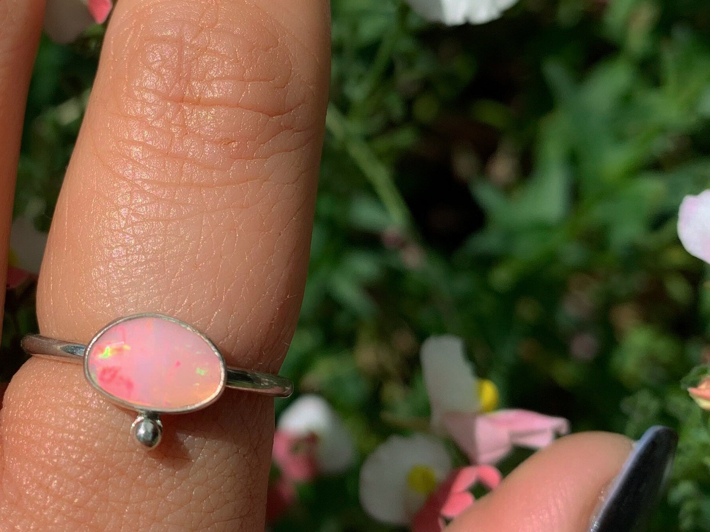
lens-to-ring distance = 10.5 centimeters.
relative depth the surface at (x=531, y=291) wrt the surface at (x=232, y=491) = 6.1 centimeters.
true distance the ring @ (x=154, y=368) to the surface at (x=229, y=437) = 0.9 centimeters.
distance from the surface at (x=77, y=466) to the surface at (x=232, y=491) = 1.2 centimeters.
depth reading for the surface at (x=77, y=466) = 10.7 centimeters.
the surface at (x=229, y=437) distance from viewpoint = 10.8 centimeters.
